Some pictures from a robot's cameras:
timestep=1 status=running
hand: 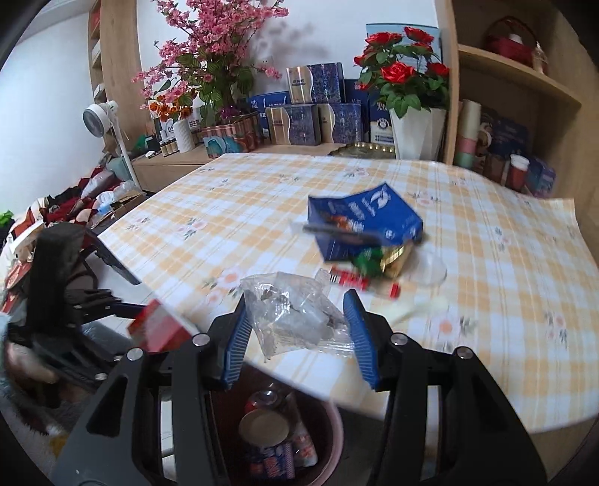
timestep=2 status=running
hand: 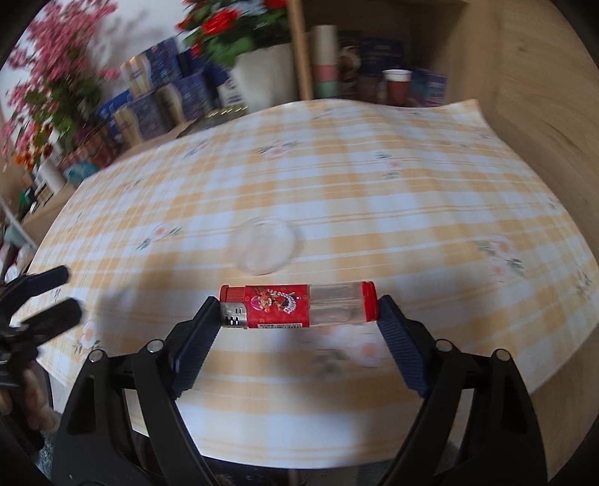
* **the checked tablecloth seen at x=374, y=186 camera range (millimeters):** 261
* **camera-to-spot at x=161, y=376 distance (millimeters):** 55
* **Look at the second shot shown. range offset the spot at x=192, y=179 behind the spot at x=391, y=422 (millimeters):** 215
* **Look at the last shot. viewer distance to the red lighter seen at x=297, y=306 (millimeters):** 112
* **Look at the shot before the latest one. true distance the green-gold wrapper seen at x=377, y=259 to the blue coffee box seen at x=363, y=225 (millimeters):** 94
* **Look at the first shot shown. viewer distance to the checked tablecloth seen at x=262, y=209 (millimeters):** 430
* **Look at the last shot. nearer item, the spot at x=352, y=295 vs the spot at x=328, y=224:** spot at x=352, y=295
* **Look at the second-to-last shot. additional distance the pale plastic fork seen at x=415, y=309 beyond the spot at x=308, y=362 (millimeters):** 30
